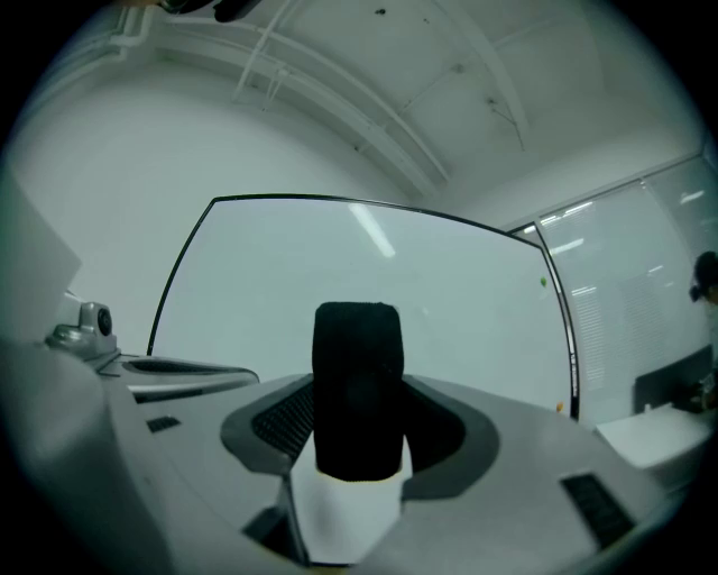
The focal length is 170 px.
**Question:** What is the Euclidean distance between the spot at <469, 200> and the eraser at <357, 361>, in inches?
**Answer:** 89.1 inches

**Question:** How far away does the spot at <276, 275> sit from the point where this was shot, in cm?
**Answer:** Looks like 31.8 centimeters.

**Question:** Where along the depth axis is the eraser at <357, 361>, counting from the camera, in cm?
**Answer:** Estimated at 9.5 centimeters.

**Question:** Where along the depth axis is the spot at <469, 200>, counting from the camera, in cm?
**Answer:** I'd say 163.5 centimeters.

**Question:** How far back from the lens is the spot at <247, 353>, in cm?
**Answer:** Its depth is about 25.5 centimeters.

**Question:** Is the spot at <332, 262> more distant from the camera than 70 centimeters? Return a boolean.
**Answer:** false

